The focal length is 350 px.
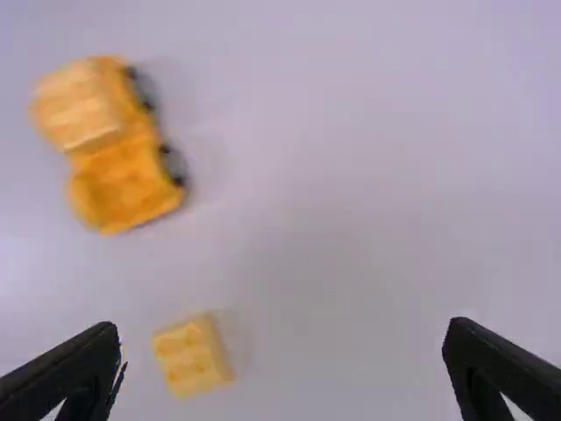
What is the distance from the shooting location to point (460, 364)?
8.7 cm

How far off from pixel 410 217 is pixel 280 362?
0.401 ft

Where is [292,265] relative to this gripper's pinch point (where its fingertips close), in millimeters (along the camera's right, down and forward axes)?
(6, -3, 119)

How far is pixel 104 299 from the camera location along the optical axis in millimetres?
220

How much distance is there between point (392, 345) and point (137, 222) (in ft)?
0.565

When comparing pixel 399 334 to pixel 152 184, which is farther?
pixel 399 334

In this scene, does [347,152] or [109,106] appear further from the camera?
[347,152]

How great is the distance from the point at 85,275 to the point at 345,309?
0.550 feet

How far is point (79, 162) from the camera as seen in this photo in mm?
193

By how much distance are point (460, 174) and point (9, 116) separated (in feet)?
0.932

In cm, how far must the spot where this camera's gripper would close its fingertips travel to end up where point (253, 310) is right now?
12.6

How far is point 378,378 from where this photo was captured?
0.710 feet

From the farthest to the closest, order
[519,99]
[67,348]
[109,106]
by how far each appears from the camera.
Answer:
1. [519,99]
2. [109,106]
3. [67,348]

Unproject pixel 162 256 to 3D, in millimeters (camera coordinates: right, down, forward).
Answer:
(-75, 27, 217)

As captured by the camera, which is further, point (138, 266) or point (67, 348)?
point (138, 266)

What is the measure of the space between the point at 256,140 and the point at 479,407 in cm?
17.1

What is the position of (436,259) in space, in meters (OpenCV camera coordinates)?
(0.095, 0.027, 0.211)

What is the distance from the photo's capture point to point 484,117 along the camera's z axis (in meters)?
0.205

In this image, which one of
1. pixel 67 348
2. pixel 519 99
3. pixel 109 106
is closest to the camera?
pixel 67 348

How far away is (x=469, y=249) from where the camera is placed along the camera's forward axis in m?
0.210

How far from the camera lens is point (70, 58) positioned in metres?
0.212

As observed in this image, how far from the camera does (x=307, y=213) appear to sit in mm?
212

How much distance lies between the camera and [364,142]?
209mm

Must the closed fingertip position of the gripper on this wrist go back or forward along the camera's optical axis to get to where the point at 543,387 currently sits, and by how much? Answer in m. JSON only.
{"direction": "back", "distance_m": 0.034}

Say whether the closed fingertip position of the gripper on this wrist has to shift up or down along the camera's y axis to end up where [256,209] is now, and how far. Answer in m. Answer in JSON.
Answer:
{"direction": "up", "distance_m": 0.038}

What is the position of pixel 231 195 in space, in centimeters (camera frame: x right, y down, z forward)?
(-3.1, -1.2, 21.3)

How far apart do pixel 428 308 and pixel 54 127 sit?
236mm
